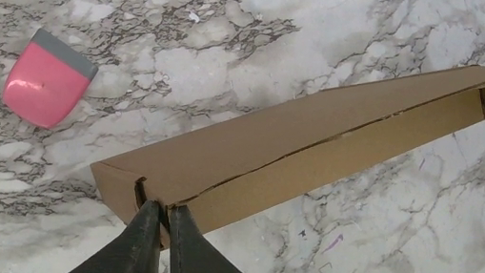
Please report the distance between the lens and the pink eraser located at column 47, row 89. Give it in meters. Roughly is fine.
Roughly 0.25 m

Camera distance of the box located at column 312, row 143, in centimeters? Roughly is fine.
Roughly 18 cm

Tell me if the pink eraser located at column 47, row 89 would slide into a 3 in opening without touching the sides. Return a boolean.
True

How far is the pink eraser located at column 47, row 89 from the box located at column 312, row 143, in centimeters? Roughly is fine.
Roughly 16 cm

